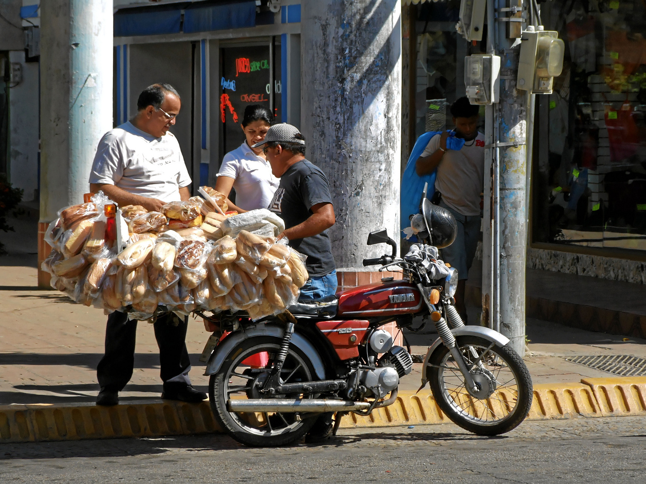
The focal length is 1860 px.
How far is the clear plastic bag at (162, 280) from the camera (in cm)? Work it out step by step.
Opposite edges: (148, 275), (180, 275)
True size ≈ 16.1 cm
Size in pixels = 180 - 148 = 32 px
Distance from the camera = focal length · true size / size in pixels = 1860 · 16.1 / 32 = 935.8 cm
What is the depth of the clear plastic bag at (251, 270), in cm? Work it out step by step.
Opposite edges: (238, 256), (265, 278)
True size ≈ 17.5 cm
Size in pixels = √((265 - 238)² + (278 - 256)²) = 35 px
Distance from the camera = focal length · true size / size in pixels = 1860 · 17.5 / 35 = 930.0 cm
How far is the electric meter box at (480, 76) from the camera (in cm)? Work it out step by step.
Opposite edges: (481, 54), (481, 105)
True size ≈ 36.8 cm
Size in pixels = 105 - 54 = 51 px
Distance from the camera = focal length · true size / size in pixels = 1860 · 36.8 / 51 = 1342.1 cm
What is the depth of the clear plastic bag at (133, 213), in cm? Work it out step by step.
Opposite edges: (122, 216), (142, 206)
True size ≈ 12.3 cm
Size in pixels = √((142 - 122)² + (216 - 206)²) = 22 px
Distance from the camera = focal length · true size / size in pixels = 1860 · 12.3 / 22 = 1039.9 cm
